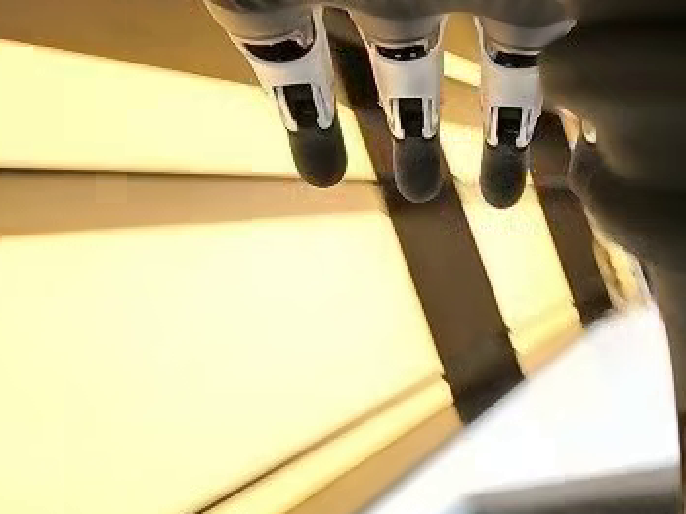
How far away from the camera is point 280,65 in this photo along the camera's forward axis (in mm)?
146

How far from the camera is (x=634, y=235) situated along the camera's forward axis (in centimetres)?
6.6

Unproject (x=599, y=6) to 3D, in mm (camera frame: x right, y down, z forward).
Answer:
(25, -24, 58)

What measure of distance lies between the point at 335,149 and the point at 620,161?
0.371 feet

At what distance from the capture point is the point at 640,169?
2.49 inches

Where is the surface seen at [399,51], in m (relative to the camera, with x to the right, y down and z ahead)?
(0.014, -0.050, 0.152)

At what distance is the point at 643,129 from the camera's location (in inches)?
2.36

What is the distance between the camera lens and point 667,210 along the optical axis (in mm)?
62

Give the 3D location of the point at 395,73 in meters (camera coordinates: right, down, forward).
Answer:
(0.014, -0.047, 0.160)

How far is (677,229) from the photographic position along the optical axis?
2.42 inches

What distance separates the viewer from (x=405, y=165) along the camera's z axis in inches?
7.27

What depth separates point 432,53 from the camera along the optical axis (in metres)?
0.154

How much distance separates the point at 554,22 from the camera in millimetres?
100
